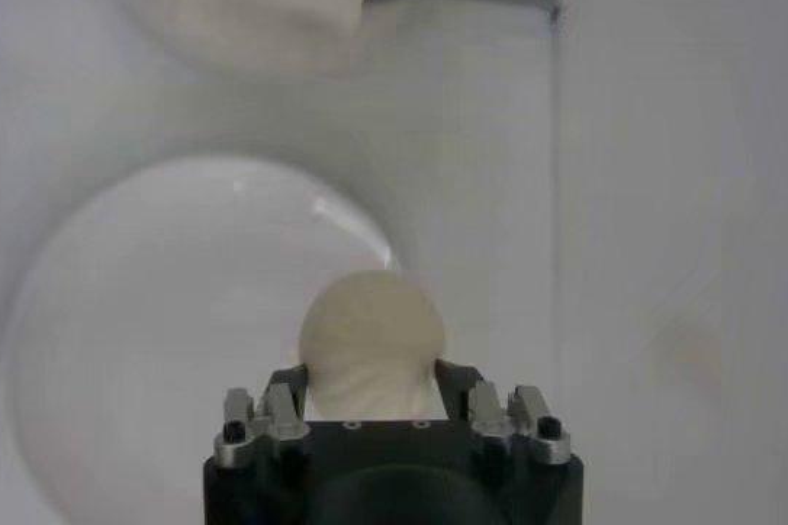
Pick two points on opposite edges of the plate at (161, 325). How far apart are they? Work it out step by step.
Real span ≈ 28.7 cm
Opposite edges: (46, 489), (285, 167)
Span in pixels = √((285 − 46)² + (489 − 167)²) = 401 px
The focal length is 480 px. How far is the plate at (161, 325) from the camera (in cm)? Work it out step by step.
Depth = focal length × real span / span in pixels = 480 × 28.7 / 401 = 34.4 cm
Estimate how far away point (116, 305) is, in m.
0.356
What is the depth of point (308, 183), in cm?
39.2
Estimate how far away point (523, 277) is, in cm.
50.5
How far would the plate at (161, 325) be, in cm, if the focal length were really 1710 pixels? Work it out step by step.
Depth = focal length × real span / span in pixels = 1710 × 28.7 / 401 = 122.4 cm
